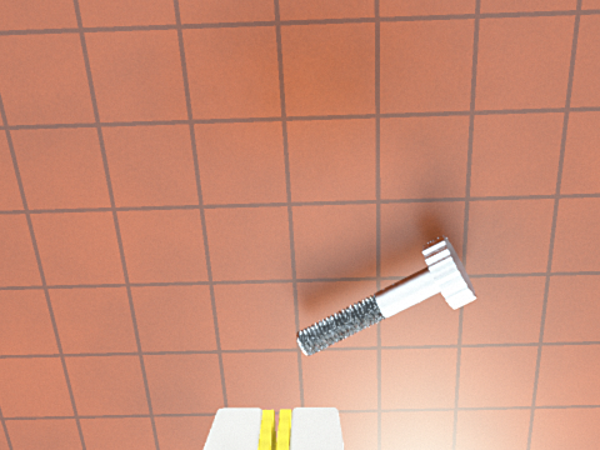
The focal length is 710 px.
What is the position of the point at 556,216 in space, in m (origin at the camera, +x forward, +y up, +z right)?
(0.195, 0.002, 0.071)

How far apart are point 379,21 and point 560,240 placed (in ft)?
0.262

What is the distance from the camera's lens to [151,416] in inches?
9.13

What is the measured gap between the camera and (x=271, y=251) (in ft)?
0.668

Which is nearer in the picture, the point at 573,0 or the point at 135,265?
the point at 573,0

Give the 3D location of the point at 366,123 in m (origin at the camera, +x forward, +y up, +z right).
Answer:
(0.186, 0.027, 0.017)

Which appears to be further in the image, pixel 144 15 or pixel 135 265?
pixel 135 265

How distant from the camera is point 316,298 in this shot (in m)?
0.210

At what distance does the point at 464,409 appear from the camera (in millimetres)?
226

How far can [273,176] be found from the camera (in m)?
0.194

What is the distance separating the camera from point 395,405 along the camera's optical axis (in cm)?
22.6

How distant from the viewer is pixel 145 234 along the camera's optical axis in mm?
203

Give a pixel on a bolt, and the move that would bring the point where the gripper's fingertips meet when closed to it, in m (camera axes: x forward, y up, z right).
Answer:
(395, 298), offset (0.071, 0.017, 0.030)

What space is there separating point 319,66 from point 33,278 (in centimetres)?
10.4

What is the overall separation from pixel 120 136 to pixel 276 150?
0.136ft

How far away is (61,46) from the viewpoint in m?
0.181

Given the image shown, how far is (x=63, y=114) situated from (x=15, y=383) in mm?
92
